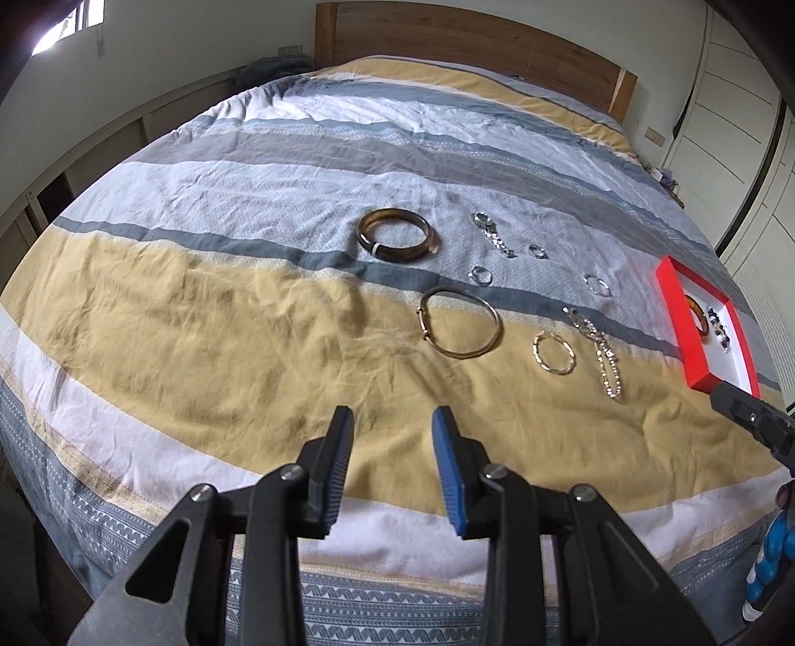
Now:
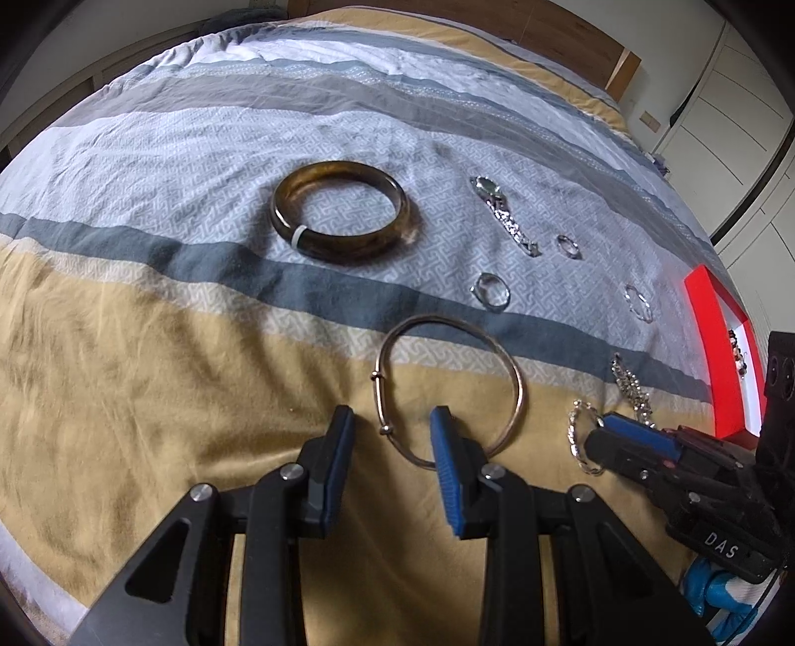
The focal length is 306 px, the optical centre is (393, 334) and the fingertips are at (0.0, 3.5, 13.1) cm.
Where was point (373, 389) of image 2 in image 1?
[418, 316]
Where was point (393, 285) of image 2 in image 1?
[426, 271]
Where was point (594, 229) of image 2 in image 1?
[564, 239]
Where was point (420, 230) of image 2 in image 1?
[439, 246]
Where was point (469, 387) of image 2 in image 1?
[468, 318]
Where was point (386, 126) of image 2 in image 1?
[416, 183]
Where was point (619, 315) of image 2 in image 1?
[574, 287]
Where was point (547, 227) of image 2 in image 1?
[522, 240]
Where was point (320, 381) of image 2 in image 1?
[389, 310]
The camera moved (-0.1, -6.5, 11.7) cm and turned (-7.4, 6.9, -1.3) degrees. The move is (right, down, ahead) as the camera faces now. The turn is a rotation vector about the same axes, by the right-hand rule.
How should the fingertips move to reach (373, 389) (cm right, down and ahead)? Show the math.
In image 1: (418, 316)
Lens distortion: small
Corrected for the turn = (418, 316) rotated by (7.4, -6.9, 1.3) degrees = (382, 276)
Disparity in y = 276 - 389 = -113 px
Pixels from centre = 276 - 334 = -58 px
Depth = (focal length * move down - pixels from centre * move ahead) / disparity = (306 * (-6.5) - (-58) * 11.7) / (-113) = (-1989 - (-678.6)) / (-113) = -1310.4 / (-113) = 11.6 cm
Right of the camera = (x - centre x) * depth / focal length = (373 - 393) * 11.6 / 306 = -0.8 cm
Down from the camera = (y - centre y) * depth / focal length = (389 - 334) * 11.6 / 306 = 2.1 cm
Offset = (right, down, depth) - fingertips = (-0.8, 2.1, 11.6) - (0.0, 3.5, 13.1) = (-0.8, -1.4, -1.5) cm
If I closed now, would that point be between the fingertips? maybe
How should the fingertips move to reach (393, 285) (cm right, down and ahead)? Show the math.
In image 1: (426, 271)
Lens distortion: small
Corrected for the turn = (426, 271) rotated by (7.4, -6.9, 1.3) degrees = (391, 229)
Disparity in y = 229 - 285 = -56 px
Pixels from centre = 229 - 334 = -105 px
Depth = (focal length * move down - pixels from centre * move ahead) / disparity = (306 * (-6.5) - (-105) * 11.7) / (-56) = (-1989 - (-1228.5)) / (-56) = -760.5 / (-56) = 13.6 cm
Right of the camera = (x - centre x) * depth / focal length = (393 - 393) * 13.6 / 306 = 0.0 cm
Down from the camera = (y - centre y) * depth / focal length = (285 - 334) * 13.6 / 306 = -2.2 cm
Offset = (right, down, depth) - fingertips = (0.0, -2.2, 13.6) - (0.0, 3.5, 13.1) = (0.0, -5.7, 0.5) cm
If I closed now, would that point be between the fingertips? no
